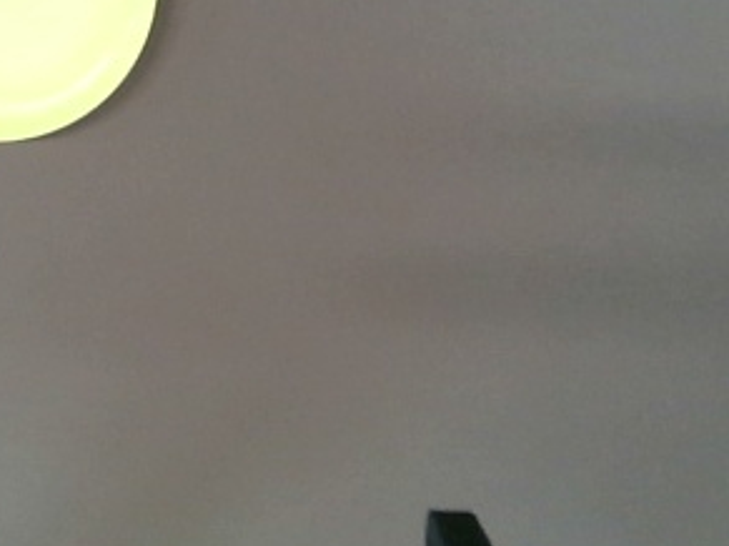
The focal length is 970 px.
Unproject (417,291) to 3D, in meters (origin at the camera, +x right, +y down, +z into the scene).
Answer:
(0.030, 0.011, 0.607)

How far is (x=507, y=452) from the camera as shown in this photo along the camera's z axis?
66.5cm

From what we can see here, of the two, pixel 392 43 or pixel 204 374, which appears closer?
pixel 392 43

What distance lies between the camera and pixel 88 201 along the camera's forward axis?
1.815ft

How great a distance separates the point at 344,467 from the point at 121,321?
0.177 metres

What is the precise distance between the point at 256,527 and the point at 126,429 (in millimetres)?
114

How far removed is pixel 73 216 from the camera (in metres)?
0.556

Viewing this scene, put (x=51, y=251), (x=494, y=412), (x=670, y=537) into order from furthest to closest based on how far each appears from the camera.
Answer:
(x=670, y=537), (x=494, y=412), (x=51, y=251)

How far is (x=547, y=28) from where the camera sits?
552 millimetres

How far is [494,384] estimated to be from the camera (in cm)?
64.2

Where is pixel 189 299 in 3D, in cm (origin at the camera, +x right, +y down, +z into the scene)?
(-10.8, 1.6, 58.8)

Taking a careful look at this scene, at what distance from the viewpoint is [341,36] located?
0.536 m

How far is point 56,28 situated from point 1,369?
8.67 inches

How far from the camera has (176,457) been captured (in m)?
0.633

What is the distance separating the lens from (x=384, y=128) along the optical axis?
0.562 metres

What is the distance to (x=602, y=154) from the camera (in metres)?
0.588

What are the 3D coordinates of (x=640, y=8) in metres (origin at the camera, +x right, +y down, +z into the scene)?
(0.151, -0.148, 0.555)

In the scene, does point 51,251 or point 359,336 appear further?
point 359,336

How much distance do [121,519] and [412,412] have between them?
0.675 feet

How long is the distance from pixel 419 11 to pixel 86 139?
0.661ft

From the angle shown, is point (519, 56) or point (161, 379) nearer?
point (519, 56)

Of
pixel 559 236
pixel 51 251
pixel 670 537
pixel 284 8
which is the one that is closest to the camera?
pixel 284 8

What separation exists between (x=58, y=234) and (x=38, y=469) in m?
0.167
